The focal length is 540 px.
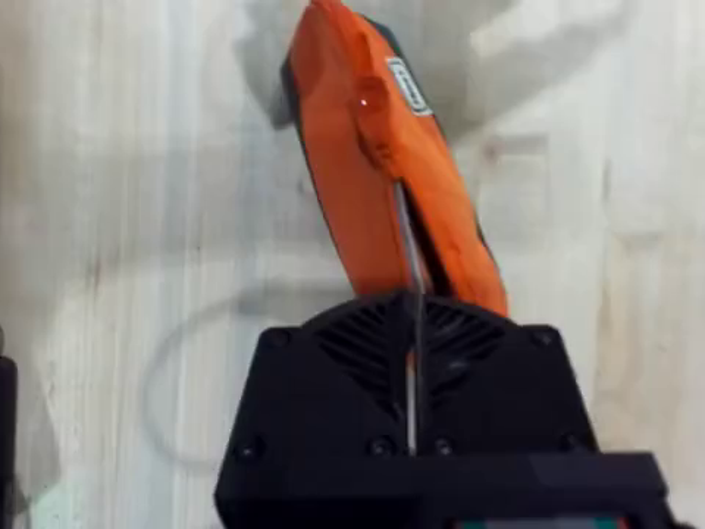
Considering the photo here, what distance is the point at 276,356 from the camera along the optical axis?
15.9 centimetres

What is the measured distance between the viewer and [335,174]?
0.297m

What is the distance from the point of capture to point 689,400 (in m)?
0.370

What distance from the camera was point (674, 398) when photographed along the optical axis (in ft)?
1.214

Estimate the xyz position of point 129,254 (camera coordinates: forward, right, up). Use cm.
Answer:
(36.1, -14.2, 0.6)

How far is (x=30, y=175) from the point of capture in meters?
0.357

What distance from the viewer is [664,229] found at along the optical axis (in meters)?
0.364

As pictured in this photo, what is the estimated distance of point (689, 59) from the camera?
0.358 metres

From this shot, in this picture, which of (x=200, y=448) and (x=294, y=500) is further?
(x=200, y=448)

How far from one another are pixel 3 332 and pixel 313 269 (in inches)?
7.78

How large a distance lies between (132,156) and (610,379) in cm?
35.7

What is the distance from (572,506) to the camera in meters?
0.104

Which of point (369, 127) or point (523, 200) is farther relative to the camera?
point (523, 200)

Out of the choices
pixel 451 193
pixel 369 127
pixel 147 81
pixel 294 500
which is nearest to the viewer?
pixel 294 500

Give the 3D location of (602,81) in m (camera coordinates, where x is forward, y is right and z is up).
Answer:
(0.358, 0.175, 0.128)

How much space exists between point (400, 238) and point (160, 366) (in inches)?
7.71

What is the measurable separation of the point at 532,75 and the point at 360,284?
19.4cm

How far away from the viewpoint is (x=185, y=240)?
0.361m

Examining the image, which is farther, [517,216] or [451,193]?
[517,216]

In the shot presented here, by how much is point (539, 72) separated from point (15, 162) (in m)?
0.345

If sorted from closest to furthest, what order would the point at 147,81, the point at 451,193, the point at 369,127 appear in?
the point at 369,127 → the point at 451,193 → the point at 147,81

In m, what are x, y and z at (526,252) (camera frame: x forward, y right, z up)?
(0.363, 0.121, 0.009)

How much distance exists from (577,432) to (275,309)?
25.8 cm
